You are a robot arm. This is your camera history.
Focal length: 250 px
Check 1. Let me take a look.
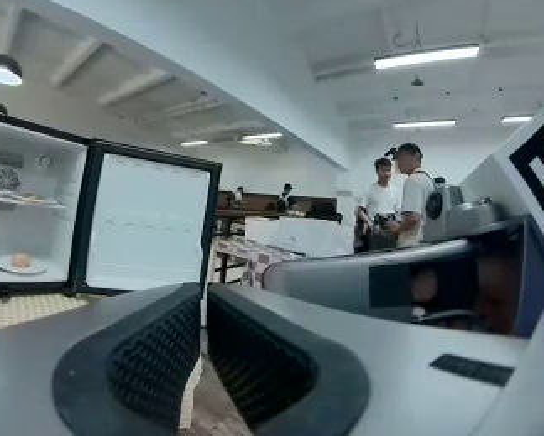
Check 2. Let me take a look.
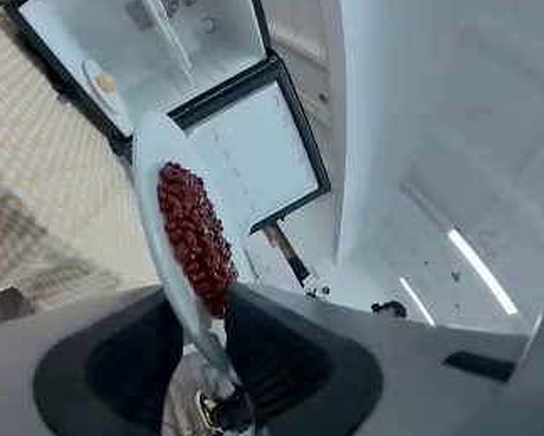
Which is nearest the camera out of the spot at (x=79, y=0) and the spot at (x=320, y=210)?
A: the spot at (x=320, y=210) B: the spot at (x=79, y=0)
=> B: the spot at (x=79, y=0)
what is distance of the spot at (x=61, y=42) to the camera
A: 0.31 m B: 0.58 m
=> A: 0.31 m
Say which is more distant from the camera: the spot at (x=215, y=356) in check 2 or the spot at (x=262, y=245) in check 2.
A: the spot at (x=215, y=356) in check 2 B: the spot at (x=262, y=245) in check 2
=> B: the spot at (x=262, y=245) in check 2
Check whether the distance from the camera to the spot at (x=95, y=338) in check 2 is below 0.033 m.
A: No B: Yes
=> A: No
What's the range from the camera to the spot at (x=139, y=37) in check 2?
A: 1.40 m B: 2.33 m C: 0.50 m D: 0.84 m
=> C: 0.50 m
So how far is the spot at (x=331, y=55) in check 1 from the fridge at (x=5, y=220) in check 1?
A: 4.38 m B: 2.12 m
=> A: 4.38 m
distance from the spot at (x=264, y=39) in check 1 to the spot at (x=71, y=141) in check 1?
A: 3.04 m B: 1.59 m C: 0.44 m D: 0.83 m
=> A: 3.04 m
